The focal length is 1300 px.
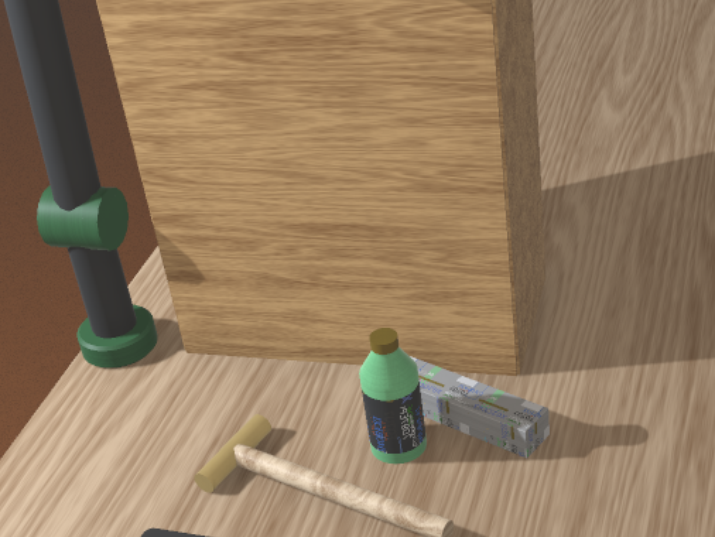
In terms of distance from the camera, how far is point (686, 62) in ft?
7.003

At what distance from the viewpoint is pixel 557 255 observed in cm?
172.3

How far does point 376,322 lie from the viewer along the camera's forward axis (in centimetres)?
153.4

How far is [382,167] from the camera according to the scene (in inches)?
55.45

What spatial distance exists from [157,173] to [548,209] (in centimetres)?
59.4

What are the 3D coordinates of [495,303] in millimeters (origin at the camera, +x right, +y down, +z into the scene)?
(156, 39, 1472)

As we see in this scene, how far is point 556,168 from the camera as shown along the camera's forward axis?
190.8 cm

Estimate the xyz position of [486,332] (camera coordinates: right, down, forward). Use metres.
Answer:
(0.149, 0.074, 1.499)

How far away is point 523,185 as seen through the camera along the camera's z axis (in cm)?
148.2

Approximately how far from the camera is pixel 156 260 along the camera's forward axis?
1.838 metres

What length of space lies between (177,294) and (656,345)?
22.81 inches

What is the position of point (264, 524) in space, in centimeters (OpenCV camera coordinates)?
(-9.8, 27.3, 136.9)

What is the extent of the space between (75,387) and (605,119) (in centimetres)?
91.7

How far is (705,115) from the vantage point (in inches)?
78.08

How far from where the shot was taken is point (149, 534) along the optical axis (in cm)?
136.6

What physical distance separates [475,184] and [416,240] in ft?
0.342
